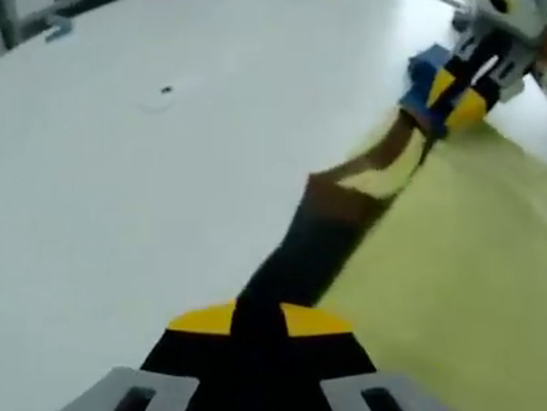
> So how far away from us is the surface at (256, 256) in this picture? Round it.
18 cm.
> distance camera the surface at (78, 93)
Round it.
33 cm.
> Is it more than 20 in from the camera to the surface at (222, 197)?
No.
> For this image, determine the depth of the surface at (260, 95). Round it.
32 cm.
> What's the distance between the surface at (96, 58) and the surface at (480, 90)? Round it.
64 cm.
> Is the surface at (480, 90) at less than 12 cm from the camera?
No.
